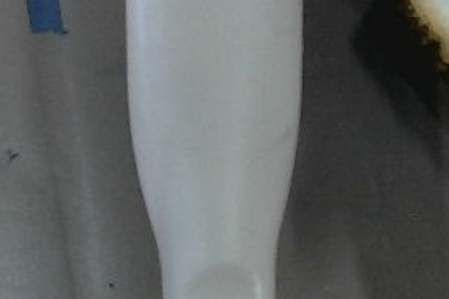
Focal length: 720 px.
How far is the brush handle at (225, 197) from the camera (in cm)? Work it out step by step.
Actual span ≈ 2.9 cm
Opposite edges: (144, 197), (286, 197)
Apparent span = 286 - 144 = 142 px
Distance = focal length * actual span / apparent span = 720 * 2.9 / 142 = 14.7 cm
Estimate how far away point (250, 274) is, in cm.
14.0
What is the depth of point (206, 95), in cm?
13.9
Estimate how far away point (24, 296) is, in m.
0.235
